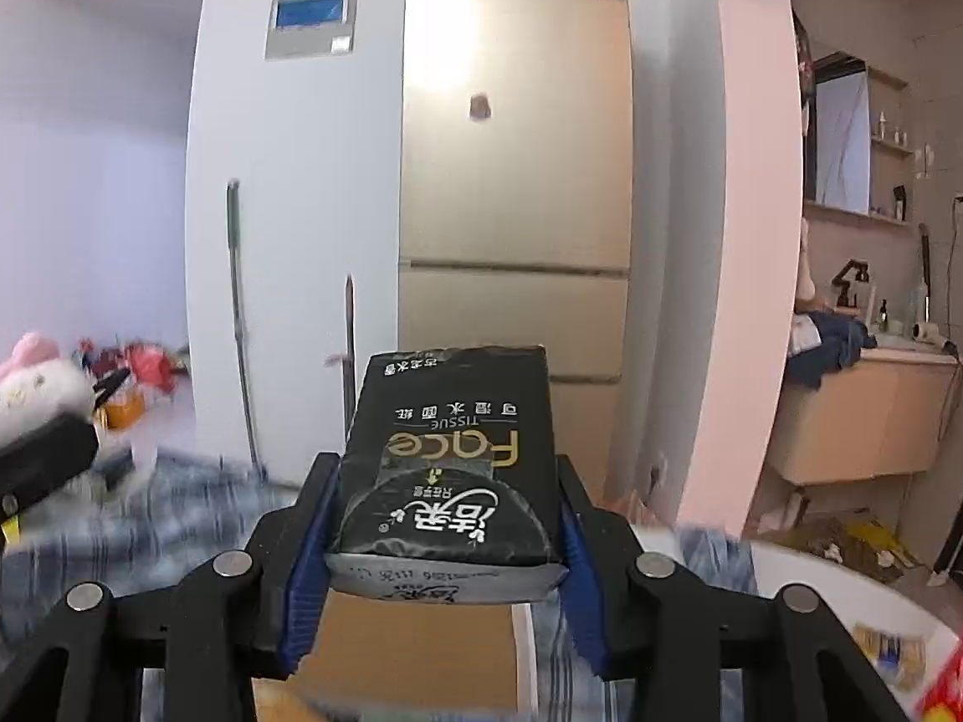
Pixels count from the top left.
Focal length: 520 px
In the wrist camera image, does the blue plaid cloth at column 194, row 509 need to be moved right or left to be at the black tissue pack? right
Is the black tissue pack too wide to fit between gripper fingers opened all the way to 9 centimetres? no
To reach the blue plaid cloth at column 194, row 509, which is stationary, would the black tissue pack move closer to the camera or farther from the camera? farther
